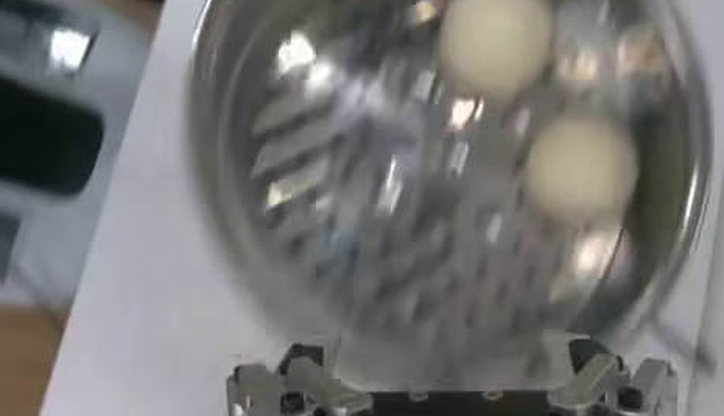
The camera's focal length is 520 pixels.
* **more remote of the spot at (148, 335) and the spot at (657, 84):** the spot at (148, 335)
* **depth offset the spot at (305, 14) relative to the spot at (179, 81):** -14.7 centimeters
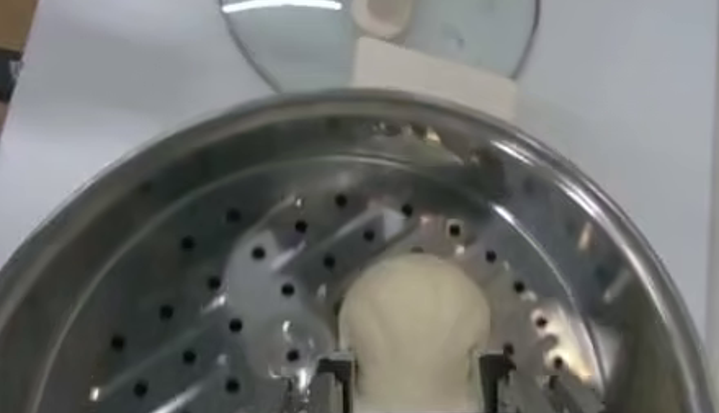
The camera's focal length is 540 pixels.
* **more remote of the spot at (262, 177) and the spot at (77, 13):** the spot at (77, 13)
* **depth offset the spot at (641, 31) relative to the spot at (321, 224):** 21.9 centimeters
